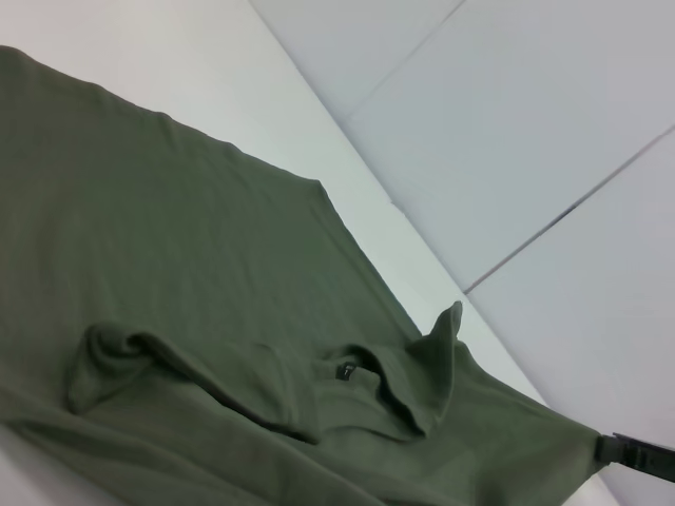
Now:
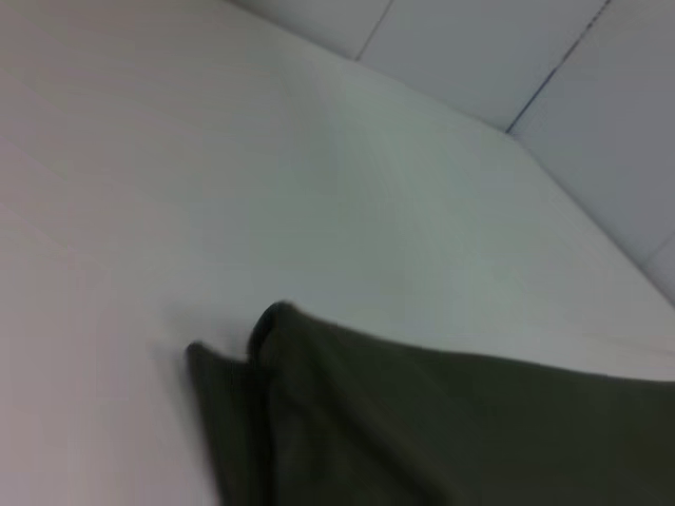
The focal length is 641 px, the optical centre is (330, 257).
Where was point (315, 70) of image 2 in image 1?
out of view
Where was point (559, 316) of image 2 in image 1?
[254, 123]
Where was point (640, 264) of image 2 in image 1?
[339, 120]
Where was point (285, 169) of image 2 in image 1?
out of view
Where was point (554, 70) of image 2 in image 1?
out of view
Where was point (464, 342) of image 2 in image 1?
[153, 102]
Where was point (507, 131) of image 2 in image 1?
out of view
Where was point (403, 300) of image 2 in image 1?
[92, 52]
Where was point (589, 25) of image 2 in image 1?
out of view
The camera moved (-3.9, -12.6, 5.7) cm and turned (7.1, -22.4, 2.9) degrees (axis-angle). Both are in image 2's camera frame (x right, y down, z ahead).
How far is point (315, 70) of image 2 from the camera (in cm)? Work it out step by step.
Match in image 1: out of view, so can't triangulate
Depth by eye ≈ 88.3 cm
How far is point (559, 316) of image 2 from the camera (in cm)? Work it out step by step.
Match in image 1: (254, 123)
Lens distortion: small
Corrected for the turn = (254, 123) rotated by (-7.1, 22.4, -2.9) degrees = (504, 200)
Parallax in y = 200 − 316 = -116 px
Pixels from centre = 200 − 257 = -57 px
Depth = (focal length × move down − pixels from centre × move ahead) / parallax = (641 × (-12.6) − (-57) × 5.7) / (-116) = (-8076.6 − (-324.9)) / (-116) = -7751.7 / (-116) = 66.8 cm
